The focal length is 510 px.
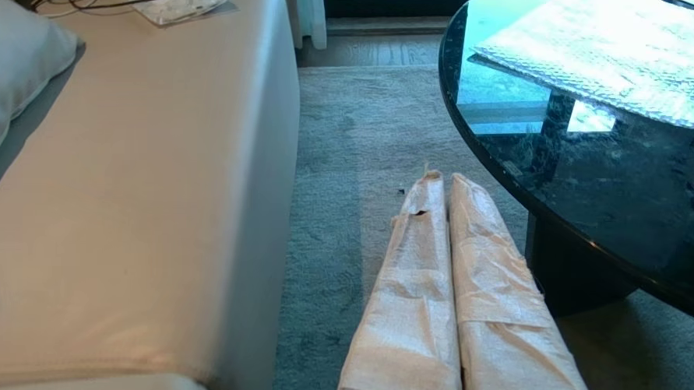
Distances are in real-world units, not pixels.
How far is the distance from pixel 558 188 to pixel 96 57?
612 millimetres

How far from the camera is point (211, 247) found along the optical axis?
48.4 centimetres

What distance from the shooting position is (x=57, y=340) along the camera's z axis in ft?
1.374

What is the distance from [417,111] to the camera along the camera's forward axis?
1.394 metres

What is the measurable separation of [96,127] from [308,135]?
76.7cm

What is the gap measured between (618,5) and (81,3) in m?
0.865

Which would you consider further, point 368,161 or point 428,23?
point 428,23

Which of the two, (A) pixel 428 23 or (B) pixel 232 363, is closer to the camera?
(B) pixel 232 363

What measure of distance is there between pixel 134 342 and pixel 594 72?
2.044 feet

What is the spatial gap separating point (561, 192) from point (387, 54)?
1241 millimetres

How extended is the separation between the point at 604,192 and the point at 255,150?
0.390m

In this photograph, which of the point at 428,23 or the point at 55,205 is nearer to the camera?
the point at 55,205

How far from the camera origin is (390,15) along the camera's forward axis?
182.2 centimetres

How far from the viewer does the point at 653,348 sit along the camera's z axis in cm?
81.1

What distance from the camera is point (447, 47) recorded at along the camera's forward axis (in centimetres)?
72.5

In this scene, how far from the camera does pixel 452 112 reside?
61.3 centimetres

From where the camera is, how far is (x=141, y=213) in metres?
0.507

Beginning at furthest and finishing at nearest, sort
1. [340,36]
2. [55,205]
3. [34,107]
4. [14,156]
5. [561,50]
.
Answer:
[340,36]
[561,50]
[34,107]
[14,156]
[55,205]

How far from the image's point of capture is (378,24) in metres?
1.780

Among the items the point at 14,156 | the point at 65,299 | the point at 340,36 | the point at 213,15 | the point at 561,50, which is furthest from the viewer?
the point at 340,36

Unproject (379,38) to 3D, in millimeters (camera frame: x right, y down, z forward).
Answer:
(115, -526, 1724)

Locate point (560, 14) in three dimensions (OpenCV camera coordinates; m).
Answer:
(0.342, -0.289, 0.787)

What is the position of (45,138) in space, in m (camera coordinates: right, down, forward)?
(-0.326, -0.060, 0.585)
